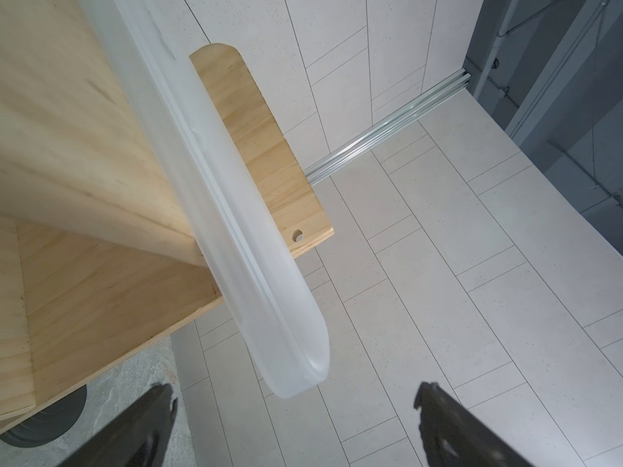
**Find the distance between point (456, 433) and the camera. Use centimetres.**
6.9 cm

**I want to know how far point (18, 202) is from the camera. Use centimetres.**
5.7 cm

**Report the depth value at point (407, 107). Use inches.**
26.9 in

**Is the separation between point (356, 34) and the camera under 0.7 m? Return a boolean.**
true

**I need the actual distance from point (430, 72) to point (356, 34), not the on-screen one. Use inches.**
9.8 in

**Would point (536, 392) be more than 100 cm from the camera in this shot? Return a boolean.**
false

